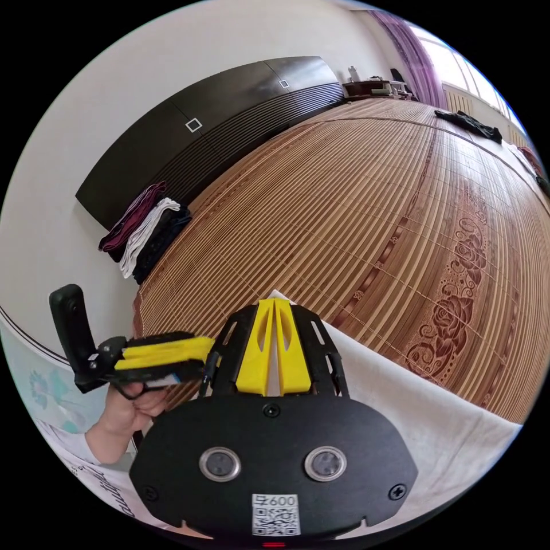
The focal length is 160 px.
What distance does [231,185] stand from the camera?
20.78 inches

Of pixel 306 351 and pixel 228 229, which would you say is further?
pixel 228 229

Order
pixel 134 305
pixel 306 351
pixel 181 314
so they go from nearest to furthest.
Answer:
1. pixel 306 351
2. pixel 181 314
3. pixel 134 305

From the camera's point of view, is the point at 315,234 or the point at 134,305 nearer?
the point at 315,234

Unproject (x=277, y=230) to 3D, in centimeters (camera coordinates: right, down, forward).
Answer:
(0.4, -10.3, 30.7)

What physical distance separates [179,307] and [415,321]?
0.435 meters

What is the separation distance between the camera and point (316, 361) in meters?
0.069

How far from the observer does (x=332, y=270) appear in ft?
0.719

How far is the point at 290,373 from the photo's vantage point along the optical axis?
0.064m

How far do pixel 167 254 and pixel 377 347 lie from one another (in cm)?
64.6

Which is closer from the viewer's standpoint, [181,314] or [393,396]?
[393,396]

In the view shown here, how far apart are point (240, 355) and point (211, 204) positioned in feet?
1.978

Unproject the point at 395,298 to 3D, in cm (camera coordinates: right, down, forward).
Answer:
(14.4, 1.9, 16.2)

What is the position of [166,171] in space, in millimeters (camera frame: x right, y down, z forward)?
(-700, -717, 752)

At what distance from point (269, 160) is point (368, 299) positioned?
615mm

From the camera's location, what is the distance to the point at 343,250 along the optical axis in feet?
0.737

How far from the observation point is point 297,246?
0.267 meters

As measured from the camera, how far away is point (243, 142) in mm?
899

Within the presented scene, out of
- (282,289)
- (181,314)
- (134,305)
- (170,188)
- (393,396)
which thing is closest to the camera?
(393,396)

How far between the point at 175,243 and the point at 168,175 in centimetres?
69.1

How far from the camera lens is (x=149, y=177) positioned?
70.8cm

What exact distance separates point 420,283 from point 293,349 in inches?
7.43

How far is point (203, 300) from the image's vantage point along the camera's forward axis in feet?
1.021
